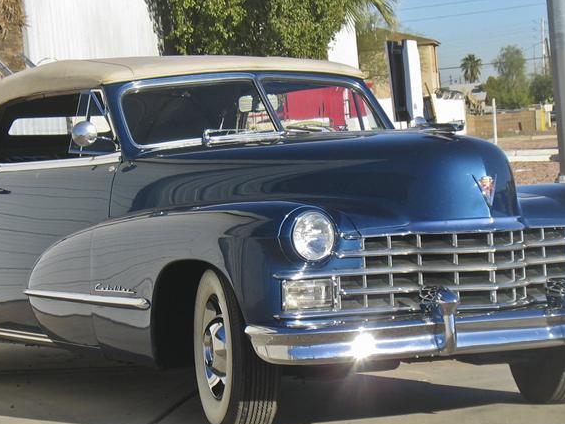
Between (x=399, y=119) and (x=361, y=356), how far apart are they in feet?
7.77

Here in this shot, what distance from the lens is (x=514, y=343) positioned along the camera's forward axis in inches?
192

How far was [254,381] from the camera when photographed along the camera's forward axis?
4.98m

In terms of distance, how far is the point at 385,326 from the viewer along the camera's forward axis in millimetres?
4663

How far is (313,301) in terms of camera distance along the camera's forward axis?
15.3 ft

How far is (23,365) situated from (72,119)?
2.07 m

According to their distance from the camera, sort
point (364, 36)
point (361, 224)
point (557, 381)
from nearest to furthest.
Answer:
point (361, 224)
point (557, 381)
point (364, 36)

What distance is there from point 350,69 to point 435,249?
7.53ft

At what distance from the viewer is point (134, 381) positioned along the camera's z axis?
6858 mm

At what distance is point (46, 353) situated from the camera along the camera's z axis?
26.8 ft

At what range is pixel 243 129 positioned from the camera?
600cm

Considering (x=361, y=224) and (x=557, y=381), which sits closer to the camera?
(x=361, y=224)

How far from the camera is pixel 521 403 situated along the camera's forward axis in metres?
5.82

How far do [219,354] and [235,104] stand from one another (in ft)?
4.85

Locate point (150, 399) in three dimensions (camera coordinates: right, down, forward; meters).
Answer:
(-0.66, 0.94, 6.23)

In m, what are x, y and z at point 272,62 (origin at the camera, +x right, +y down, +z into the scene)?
(-0.05, -0.76, 6.38)

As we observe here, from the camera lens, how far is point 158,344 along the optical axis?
5.42 metres

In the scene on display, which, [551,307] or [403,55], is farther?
[403,55]

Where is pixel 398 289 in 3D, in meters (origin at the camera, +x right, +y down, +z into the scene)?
(0.44, 0.30, 4.78)

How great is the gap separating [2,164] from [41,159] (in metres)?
0.27

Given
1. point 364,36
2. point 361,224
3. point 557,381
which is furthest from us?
point 364,36

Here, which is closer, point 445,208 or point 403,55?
point 445,208

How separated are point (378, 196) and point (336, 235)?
300mm
